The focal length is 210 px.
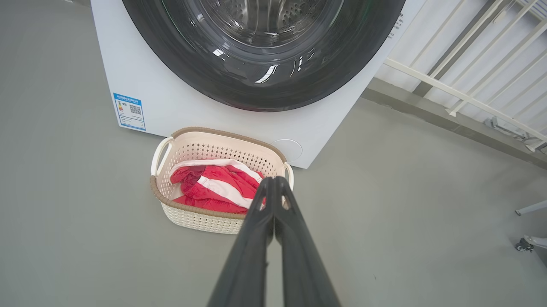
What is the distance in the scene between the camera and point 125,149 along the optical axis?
0.548m

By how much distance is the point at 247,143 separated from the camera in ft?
1.857

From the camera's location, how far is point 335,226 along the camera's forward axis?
0.670m

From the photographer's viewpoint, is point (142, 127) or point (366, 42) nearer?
point (366, 42)

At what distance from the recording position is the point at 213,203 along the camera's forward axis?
1.538ft

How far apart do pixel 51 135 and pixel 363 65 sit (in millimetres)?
751

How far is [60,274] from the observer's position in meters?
0.355

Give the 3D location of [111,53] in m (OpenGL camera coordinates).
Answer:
(-0.338, 0.228, -0.420)

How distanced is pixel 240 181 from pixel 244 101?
19.4 centimetres

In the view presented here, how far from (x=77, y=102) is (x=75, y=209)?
336 millimetres

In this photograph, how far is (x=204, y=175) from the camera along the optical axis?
50.4cm

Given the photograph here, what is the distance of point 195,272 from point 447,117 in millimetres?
1798

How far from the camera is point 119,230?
0.435 metres

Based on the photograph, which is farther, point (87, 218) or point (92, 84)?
point (92, 84)

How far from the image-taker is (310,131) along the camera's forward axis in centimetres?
58.9

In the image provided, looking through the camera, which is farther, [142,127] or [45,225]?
[142,127]

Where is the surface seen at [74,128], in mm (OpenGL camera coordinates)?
(-521, 90, -526)

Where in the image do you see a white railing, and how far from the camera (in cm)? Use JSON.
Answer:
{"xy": [466, 98], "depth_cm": 131.1}
